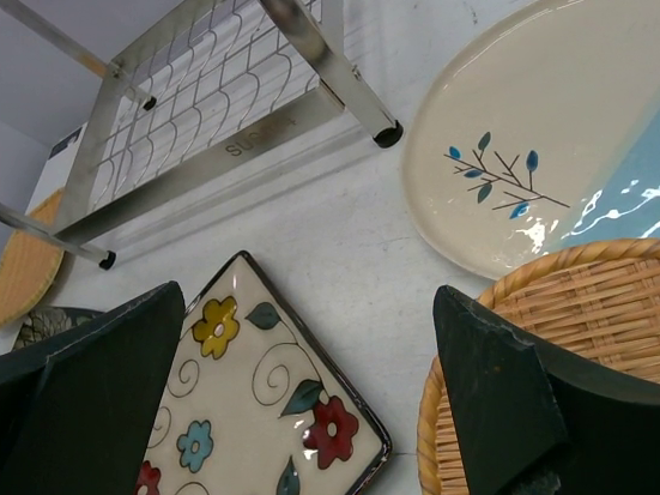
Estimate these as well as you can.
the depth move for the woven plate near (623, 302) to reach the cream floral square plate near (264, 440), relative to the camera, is farther
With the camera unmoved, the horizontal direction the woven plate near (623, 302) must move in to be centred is left.
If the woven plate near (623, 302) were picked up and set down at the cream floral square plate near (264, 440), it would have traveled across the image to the left.
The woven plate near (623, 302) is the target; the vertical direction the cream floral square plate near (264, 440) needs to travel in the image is up.
